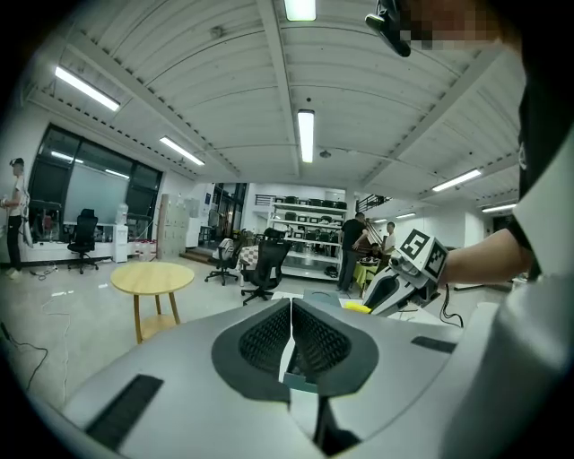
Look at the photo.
Q1. distance from camera to the point at (282, 174)?
a) 10.59 m
b) 3.87 m
c) 2.34 m
d) 6.40 m
A1. b

Q2. Work out how far the point at (326, 212) is from the camera's viewpoint.
a) 1.53 m
b) 3.51 m
c) 5.32 m
d) 2.32 m
A2. b

Q3. distance camera the point at (190, 133)
a) 1.17 m
b) 1.91 m
A3. b

Q4. The point at (229, 241) and the point at (287, 283): which of them is farther from the lens?
a) the point at (229, 241)
b) the point at (287, 283)
A4. b

Q5. How far from the camera would you say the point at (331, 194) is?
a) 3.39 m
b) 6.11 m
A5. b

Q6. Guess how far the point at (208, 192) is from the lens.
a) 4.88 m
b) 9.96 m
c) 20.34 m
d) 2.39 m
A6. a

